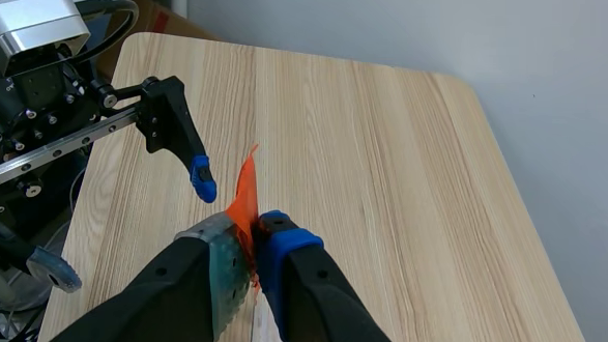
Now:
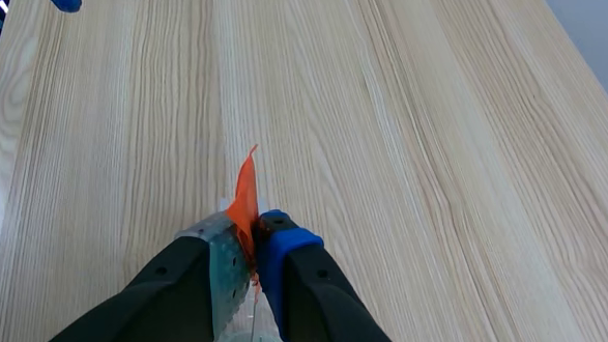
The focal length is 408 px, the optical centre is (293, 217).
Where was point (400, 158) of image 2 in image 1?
[382, 272]
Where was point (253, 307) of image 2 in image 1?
out of view
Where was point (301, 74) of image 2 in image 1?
[316, 196]
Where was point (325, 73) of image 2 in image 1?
[334, 197]
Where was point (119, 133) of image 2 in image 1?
[179, 229]
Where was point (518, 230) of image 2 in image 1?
[462, 338]
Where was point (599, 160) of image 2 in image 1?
[527, 289]
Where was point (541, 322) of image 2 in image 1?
out of view
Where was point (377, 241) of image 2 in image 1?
hidden
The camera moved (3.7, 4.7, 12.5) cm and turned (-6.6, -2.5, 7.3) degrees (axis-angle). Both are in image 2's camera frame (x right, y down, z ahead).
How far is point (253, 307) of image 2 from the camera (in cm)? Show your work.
Match in image 1: out of view, so can't triangulate
Estimated depth ~ 28.3 cm
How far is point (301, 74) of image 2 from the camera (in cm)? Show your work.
Match in image 1: (316, 196)
Lens distortion: small
Corrected for the turn = (316, 196) rotated by (6.6, 2.5, -7.3) degrees = (328, 144)
Shift in y = 144 - 74 = 70 px
Pixels from centre = 144 - 217 = -73 px
Depth = (focal length * move down - pixels from centre * move ahead) / shift = (408 * 4.7 - (-73) * 12.5) / 70 = (1917.6 - (-912.5)) / 70 = 2830.1 / 70 = 40.4 cm
